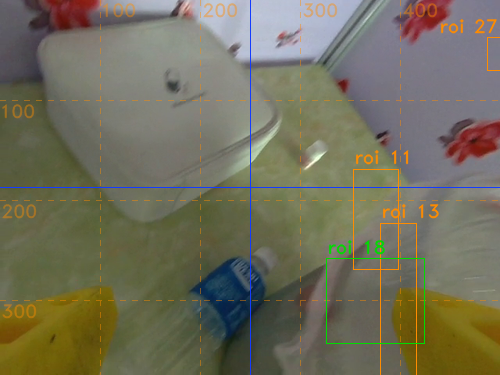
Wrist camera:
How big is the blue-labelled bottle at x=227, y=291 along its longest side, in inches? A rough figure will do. 5 in.
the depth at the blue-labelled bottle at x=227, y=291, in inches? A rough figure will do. 13 in.
